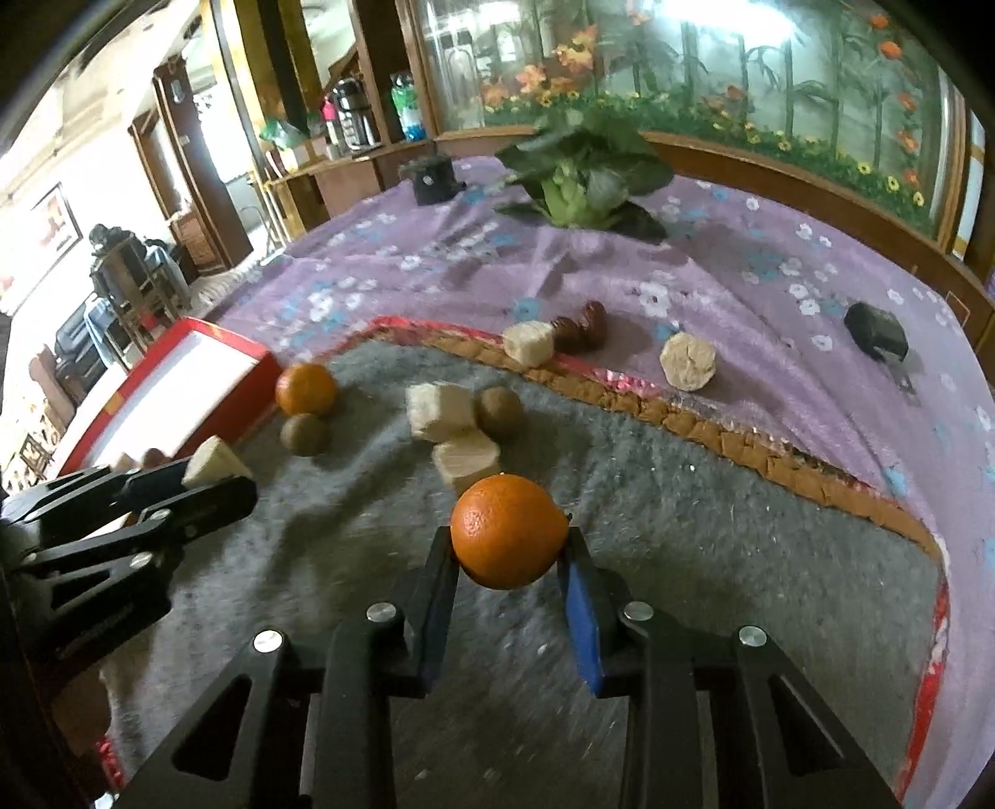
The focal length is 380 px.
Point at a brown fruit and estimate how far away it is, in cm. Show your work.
Pixel: (499, 411)
Opposite edges: (492, 387), (506, 436)
Apparent span = sqrt((506 - 492)^2 + (436 - 387)^2) = 51 px
Real span: about 2.2 cm
Depth = focal length * real span / apparent span = 380 * 2.2 / 51 = 16.4 cm
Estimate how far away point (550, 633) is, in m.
0.121
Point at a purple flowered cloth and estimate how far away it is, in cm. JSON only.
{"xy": [747, 274], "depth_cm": 24.6}
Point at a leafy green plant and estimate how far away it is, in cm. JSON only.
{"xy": [582, 164], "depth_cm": 24.9}
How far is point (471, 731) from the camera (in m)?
0.103
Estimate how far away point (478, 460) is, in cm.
15.2
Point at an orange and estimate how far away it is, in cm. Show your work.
Pixel: (505, 526)
Opposite edges: (471, 487), (540, 576)
Apparent span = sqrt((540 - 471)^2 + (576 - 487)^2) = 113 px
Real span: about 3.2 cm
Depth = focal length * real span / apparent span = 380 * 3.2 / 113 = 10.8 cm
